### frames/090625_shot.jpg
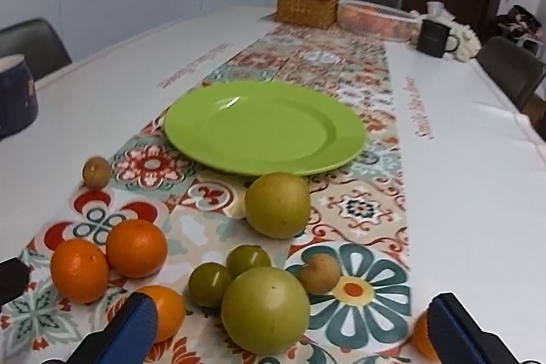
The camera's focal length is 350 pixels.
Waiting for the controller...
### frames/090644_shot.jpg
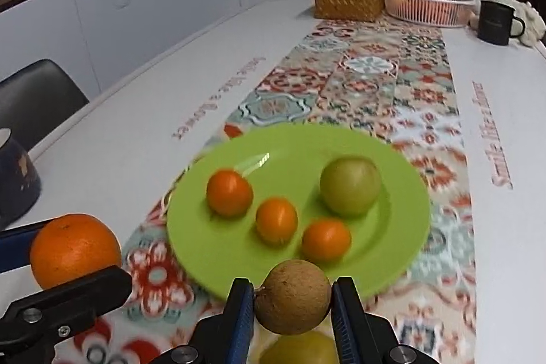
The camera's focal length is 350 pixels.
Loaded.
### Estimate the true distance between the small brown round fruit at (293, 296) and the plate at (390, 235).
169 mm

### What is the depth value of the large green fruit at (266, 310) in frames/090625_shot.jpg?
172 mm

